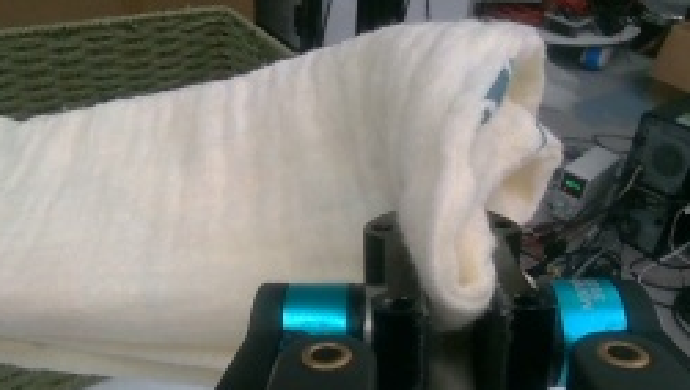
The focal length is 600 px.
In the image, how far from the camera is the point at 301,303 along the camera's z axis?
0.085 meters

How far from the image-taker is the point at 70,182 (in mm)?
167

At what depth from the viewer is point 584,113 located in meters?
2.279

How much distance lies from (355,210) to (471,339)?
0.202ft

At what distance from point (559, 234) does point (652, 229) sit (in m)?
0.234

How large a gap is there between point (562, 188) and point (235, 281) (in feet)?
5.245

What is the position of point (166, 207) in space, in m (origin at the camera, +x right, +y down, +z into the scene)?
(-0.046, 0.003, 0.158)

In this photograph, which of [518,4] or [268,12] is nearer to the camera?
[268,12]

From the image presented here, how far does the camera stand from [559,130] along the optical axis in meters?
2.147

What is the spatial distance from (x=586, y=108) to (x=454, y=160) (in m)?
2.443

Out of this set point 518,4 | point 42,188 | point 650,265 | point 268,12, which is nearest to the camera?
point 42,188

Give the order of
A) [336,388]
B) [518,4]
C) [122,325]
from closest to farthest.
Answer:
[336,388]
[122,325]
[518,4]

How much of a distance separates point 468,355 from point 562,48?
9.633ft

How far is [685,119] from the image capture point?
141.4cm

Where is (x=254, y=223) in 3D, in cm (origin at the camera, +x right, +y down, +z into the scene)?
(-2.3, 0.7, 15.1)

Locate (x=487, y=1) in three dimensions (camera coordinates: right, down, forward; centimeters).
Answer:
(65.4, -87.9, 275.8)

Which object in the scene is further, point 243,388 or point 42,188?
point 42,188

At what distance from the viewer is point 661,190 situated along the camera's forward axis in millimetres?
1455

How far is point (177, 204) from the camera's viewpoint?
0.519 feet

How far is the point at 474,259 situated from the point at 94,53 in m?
0.491

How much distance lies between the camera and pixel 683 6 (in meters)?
2.844

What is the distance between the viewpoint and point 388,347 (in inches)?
3.04

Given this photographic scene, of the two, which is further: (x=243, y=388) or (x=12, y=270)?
(x=12, y=270)
